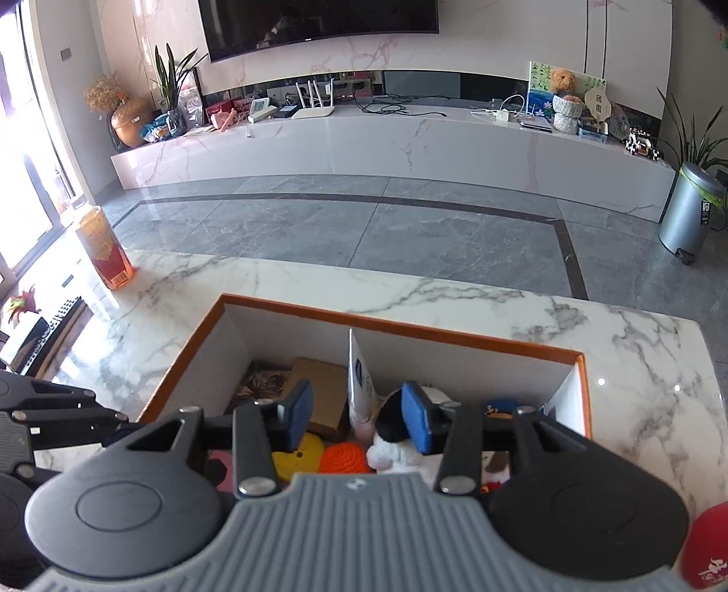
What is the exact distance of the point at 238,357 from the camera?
1.029ft

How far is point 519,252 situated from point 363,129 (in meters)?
0.862

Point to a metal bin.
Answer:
[690, 212]

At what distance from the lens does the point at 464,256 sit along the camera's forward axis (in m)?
1.082

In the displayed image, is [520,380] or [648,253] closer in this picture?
[520,380]

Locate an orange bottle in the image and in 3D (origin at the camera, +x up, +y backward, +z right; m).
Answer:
(103, 248), at (0.098, -0.443, -0.426)

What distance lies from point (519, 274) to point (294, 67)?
4.853ft

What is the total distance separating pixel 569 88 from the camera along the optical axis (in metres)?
1.051

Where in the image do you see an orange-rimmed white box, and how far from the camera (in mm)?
(399, 328), 237 mm

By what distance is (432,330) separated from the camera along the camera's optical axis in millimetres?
228

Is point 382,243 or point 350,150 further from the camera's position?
point 350,150

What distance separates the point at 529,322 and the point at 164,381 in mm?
380

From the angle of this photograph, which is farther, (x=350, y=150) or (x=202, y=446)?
(x=350, y=150)

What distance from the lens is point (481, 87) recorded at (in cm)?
133.5

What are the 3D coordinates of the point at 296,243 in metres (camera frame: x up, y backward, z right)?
(0.232, -1.213, -0.227)

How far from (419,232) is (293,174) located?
2.720 ft

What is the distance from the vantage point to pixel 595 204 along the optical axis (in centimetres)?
126.8

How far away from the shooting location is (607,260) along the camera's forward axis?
1.018 m

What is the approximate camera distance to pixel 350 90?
145.0 centimetres

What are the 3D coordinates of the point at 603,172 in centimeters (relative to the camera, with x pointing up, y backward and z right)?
(60.3, -114.8, 109.1)
